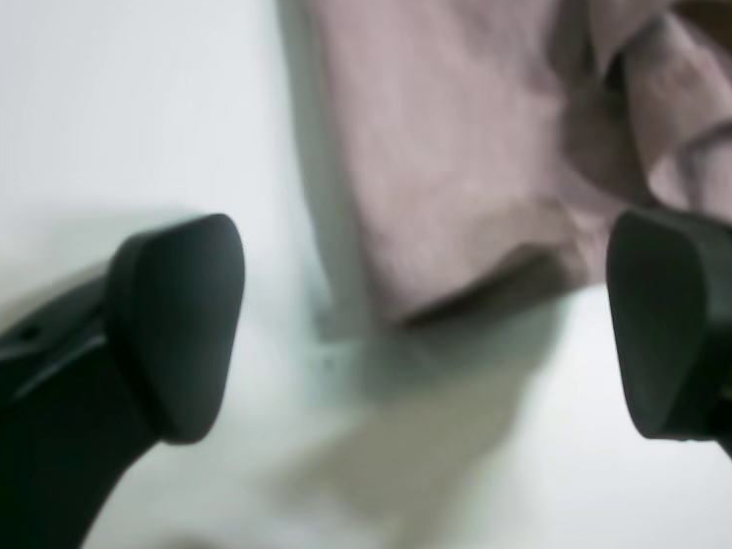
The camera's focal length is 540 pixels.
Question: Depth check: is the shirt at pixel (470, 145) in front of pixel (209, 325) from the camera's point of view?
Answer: No.

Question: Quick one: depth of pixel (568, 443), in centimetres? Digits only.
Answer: 12.7

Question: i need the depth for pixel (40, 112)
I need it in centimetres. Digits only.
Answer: 12.7

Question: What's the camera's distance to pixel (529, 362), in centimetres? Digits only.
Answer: 12.7

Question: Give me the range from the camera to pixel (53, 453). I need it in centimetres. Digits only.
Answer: 6.8

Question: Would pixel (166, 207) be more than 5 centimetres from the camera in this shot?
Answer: Yes.

